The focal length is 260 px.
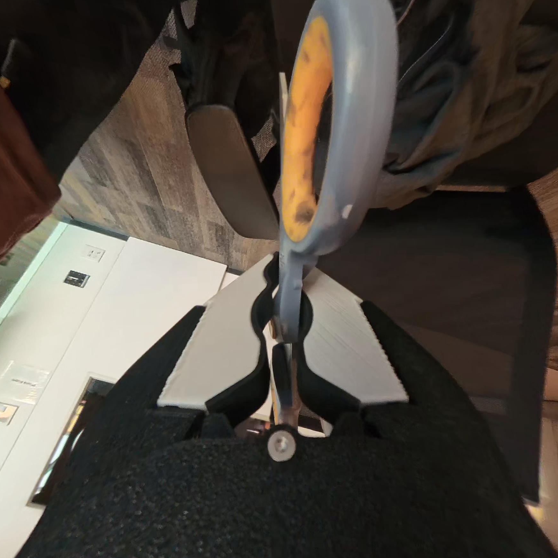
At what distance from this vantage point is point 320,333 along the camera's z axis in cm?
8.3

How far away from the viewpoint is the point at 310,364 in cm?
7.3

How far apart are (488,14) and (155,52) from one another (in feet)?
3.44

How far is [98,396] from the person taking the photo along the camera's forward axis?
1.92 meters

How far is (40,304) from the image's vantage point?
205.4cm

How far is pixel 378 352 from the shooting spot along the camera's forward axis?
0.250ft

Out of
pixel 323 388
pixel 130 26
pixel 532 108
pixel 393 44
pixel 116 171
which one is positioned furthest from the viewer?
pixel 116 171

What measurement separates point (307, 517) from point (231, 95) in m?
0.65

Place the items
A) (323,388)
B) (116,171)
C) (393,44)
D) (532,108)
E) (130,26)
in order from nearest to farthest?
(393,44), (323,388), (130,26), (532,108), (116,171)

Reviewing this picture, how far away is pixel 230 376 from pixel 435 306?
0.48 meters

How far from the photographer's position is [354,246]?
51.4cm

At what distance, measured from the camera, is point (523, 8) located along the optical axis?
24.5cm

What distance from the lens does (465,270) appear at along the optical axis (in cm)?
45.6

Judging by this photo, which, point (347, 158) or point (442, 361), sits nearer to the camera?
point (347, 158)

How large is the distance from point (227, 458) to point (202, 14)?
25.39 inches

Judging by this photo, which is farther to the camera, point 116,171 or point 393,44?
point 116,171

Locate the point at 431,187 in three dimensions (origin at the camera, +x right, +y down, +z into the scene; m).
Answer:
(0.277, -0.163, 0.460)

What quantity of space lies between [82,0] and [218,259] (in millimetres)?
2219

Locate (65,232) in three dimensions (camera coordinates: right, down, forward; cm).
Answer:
(-184.5, -39.5, 227.8)

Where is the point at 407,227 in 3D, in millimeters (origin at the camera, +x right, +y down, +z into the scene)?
(255, -100, 503)

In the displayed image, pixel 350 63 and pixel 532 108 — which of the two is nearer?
pixel 350 63

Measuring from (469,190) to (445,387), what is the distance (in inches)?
25.80

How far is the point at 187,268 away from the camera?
7.733 ft
